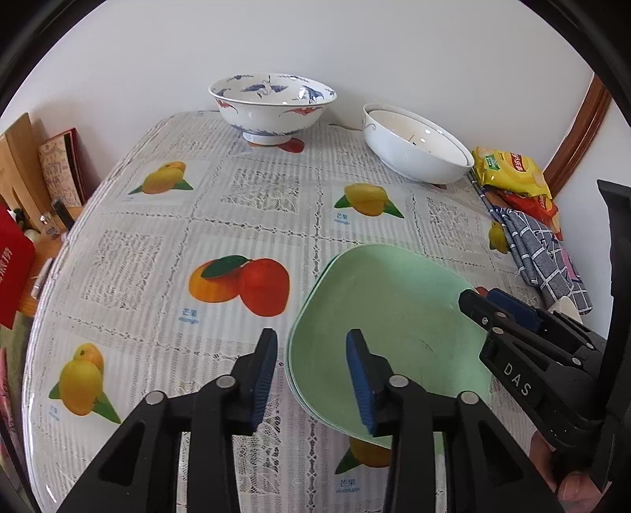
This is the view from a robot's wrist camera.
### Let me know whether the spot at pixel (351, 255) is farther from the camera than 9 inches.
no

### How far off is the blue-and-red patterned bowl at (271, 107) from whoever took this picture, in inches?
It's 8.7 inches away.

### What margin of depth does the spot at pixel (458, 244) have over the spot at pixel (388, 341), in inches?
4.0 inches more distance.

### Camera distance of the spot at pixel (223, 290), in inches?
Depth: 7.3 inches.

